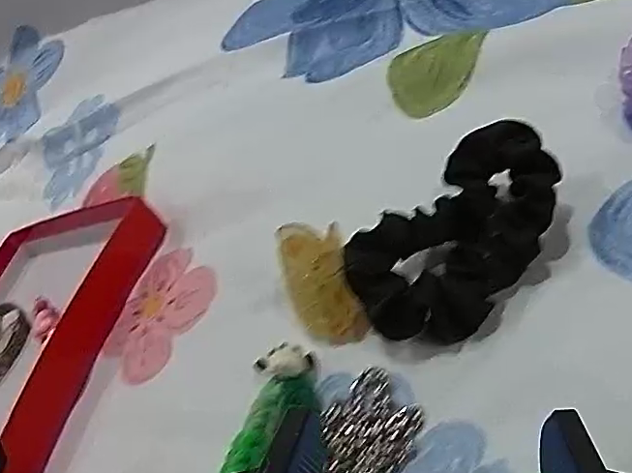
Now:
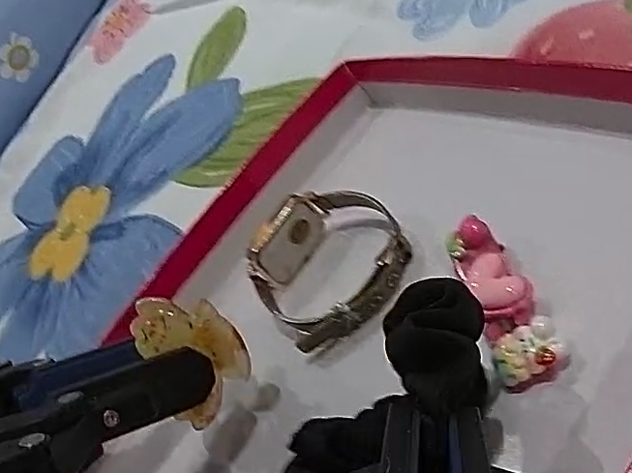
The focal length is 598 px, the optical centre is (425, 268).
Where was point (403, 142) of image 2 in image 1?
[34, 272]
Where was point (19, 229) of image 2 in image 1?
out of view
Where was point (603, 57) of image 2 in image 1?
[105, 200]
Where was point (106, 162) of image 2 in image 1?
out of view
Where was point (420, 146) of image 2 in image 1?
[40, 272]
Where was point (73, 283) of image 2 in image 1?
out of view
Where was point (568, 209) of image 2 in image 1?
hidden
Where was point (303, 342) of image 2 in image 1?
out of view
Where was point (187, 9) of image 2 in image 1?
out of view
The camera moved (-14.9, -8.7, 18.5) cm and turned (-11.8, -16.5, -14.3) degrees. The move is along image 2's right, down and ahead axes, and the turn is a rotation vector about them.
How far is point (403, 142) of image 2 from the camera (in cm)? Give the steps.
Same point in image 1: (34, 272)
Lens distortion: too large to triangulate
Estimated depth ≈ 24.8 cm
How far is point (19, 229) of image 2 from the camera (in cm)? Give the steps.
Same point in image 1: out of view, so can't triangulate
Estimated depth ≈ 38.2 cm
